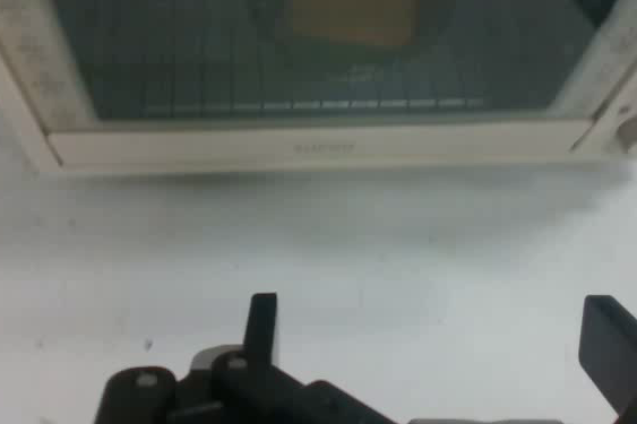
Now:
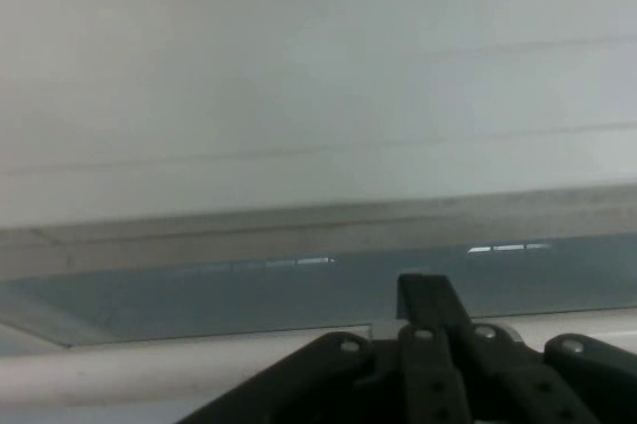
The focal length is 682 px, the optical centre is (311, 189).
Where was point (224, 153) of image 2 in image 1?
out of view
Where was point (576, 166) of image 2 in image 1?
out of view
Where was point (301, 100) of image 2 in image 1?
out of view
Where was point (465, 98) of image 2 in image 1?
out of view
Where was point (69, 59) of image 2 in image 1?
out of view
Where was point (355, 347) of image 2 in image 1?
on the gripper
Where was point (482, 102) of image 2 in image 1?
out of view
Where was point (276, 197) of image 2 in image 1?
out of view
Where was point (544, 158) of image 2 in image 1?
out of view
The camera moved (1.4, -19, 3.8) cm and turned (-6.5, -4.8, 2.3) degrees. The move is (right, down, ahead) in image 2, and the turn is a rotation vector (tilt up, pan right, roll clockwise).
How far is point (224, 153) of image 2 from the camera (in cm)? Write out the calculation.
In image 1: out of view, so can't triangulate
Estimated depth ~ 23.6 cm
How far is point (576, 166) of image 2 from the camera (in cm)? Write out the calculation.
In image 1: out of view, so can't triangulate
Estimated depth ~ 22.8 cm
